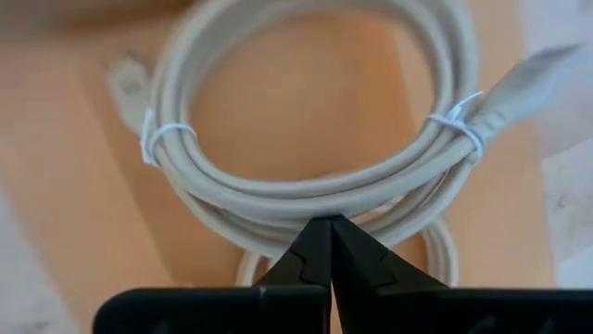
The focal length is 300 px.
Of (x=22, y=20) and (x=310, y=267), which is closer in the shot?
(x=310, y=267)

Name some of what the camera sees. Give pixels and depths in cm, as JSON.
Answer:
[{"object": "orange bin", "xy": [83, 213], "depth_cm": 14.0}]

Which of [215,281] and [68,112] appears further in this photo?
[215,281]

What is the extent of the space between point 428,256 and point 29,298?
8.54 inches

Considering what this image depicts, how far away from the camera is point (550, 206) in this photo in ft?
0.74

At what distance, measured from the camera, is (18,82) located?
0.415 ft

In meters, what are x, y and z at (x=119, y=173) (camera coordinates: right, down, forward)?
(-0.086, 0.002, 0.142)

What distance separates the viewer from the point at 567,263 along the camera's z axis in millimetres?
241

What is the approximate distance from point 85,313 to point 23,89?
0.352ft

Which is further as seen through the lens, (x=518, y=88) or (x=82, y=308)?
(x=82, y=308)

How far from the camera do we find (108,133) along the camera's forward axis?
0.457ft

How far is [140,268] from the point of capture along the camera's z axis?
0.15 meters

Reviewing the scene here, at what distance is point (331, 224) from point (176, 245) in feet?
0.32

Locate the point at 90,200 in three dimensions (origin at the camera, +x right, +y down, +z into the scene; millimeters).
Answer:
(-98, 15, 140)

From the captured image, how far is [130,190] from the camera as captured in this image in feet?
0.47

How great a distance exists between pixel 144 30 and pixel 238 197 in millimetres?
96

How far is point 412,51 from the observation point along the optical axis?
0.584 ft

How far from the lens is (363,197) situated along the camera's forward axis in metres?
0.10
